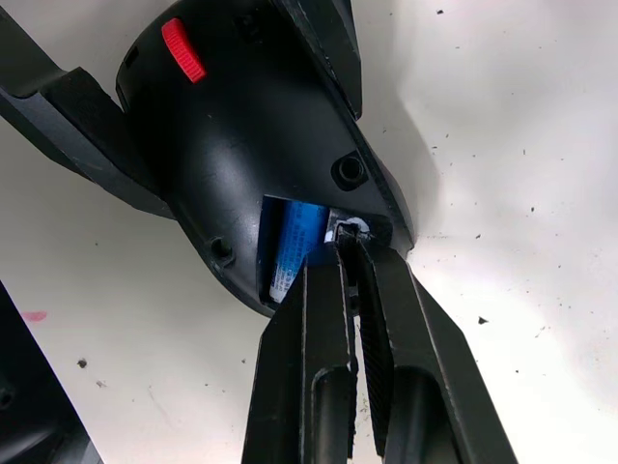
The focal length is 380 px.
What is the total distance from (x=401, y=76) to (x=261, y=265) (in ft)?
0.23

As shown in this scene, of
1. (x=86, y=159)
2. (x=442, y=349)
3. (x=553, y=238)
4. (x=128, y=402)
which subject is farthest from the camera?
(x=128, y=402)

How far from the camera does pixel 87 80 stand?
9.4cm

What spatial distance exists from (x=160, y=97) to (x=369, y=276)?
0.249 feet

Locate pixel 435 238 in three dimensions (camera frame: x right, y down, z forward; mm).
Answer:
(40, 4, 123)

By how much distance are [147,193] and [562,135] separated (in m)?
0.12

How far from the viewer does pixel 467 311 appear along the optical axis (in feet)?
0.41

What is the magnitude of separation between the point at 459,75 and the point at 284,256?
3.01 inches

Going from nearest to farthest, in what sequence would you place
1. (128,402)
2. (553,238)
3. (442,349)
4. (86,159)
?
(442,349) → (86,159) → (553,238) → (128,402)

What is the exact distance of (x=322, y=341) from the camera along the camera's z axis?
6.3 centimetres

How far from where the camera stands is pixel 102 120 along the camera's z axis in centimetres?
9.4

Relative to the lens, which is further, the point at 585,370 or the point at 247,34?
the point at 585,370

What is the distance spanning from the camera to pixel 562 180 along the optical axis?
0.12 m

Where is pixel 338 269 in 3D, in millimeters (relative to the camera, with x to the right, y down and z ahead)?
(6, 10, 87)

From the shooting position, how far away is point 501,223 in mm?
120

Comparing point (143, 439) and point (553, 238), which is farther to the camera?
point (143, 439)

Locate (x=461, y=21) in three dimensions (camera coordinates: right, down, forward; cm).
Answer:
(4.5, -6.1, 11.3)

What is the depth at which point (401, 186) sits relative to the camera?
122mm

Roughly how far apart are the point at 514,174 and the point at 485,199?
0.037 feet

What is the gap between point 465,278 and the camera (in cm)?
12.3

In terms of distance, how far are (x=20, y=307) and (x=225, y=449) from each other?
9.4cm

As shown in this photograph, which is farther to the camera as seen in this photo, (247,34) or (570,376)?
(570,376)

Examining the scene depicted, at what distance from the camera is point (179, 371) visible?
139 mm
